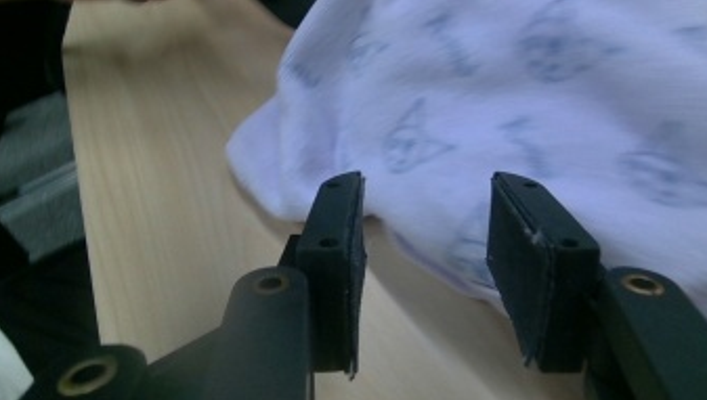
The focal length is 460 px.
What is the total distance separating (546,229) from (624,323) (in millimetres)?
21

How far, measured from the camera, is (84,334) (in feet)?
1.051

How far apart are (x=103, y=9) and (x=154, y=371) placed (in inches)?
18.08

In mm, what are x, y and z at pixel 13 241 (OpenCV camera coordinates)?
(-331, 40, 470)

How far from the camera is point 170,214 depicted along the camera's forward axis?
0.237m

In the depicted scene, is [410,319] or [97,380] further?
[410,319]

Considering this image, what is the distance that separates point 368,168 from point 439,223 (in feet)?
0.163

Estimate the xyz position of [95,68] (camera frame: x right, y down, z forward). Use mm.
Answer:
(-196, -101, 357)

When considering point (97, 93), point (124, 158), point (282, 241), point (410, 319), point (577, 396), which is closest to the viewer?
point (577, 396)

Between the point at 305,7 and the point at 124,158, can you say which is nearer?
the point at 305,7

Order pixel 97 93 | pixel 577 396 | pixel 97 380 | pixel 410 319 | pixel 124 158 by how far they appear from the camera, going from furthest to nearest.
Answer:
1. pixel 97 93
2. pixel 124 158
3. pixel 410 319
4. pixel 577 396
5. pixel 97 380

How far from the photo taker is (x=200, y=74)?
31.7 centimetres

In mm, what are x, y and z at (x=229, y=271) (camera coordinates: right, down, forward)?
(-54, 31, 207)

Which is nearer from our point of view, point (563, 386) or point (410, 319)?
point (563, 386)

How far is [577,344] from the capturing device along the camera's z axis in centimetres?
7.4

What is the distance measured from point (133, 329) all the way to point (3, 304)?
21.7 centimetres

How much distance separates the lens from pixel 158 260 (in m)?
0.220

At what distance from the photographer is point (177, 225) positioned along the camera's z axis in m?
0.232

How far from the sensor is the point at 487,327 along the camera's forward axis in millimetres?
165

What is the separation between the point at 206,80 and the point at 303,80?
107 mm

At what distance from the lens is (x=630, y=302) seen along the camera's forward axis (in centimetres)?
6.1

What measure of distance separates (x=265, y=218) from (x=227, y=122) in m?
0.084

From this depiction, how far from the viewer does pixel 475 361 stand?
159mm
